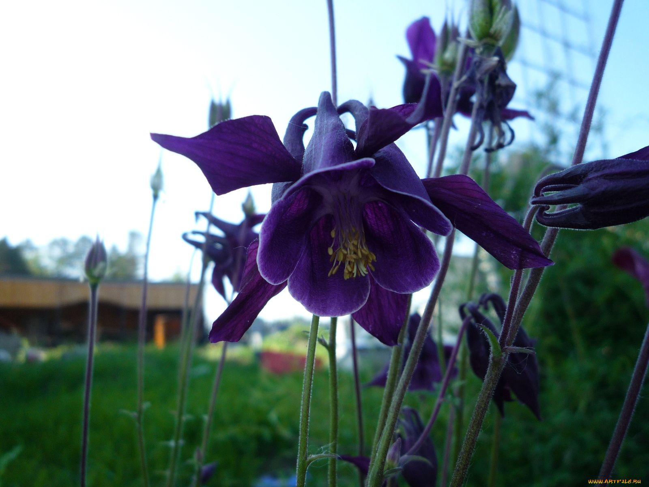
Measured end to end, the purple columbine flower at column 342, row 214 is approximately 6.6 cm.
The depth at the green stem at column 391, row 381 is 10.6 cm.
